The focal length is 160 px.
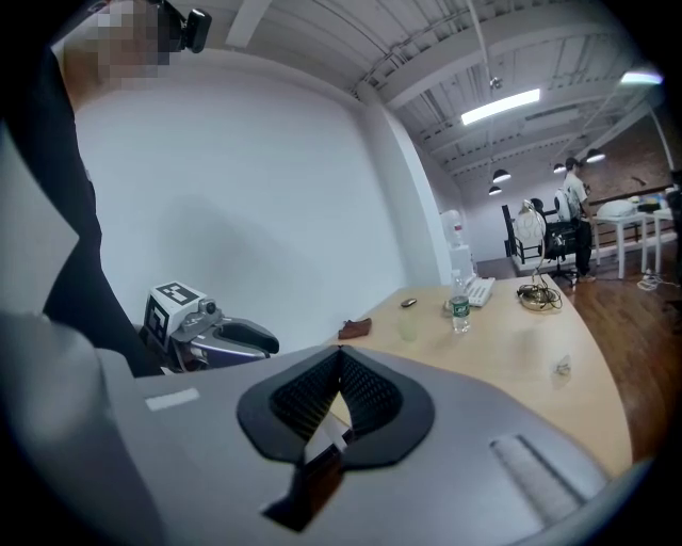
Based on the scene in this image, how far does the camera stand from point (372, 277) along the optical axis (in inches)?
41.91

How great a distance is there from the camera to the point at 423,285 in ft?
4.58

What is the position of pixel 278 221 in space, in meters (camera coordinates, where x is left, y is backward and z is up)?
(0.292, -0.695, 0.223)

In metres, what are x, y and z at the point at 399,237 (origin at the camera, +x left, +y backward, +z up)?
(-0.509, -1.377, 0.291)

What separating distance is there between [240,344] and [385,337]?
0.60 metres

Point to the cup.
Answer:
(407,325)

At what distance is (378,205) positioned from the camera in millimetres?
1240

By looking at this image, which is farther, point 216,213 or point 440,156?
point 440,156

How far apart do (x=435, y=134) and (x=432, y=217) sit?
2.55 meters

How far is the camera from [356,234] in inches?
40.17

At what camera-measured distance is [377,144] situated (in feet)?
4.25

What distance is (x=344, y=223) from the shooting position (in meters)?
0.96

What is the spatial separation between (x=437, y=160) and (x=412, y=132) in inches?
66.07

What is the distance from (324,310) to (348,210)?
2.102 feet

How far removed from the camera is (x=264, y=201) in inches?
25.92

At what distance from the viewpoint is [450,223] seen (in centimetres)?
170.5

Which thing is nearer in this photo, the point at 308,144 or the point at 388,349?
the point at 388,349

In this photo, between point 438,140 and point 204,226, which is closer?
point 204,226
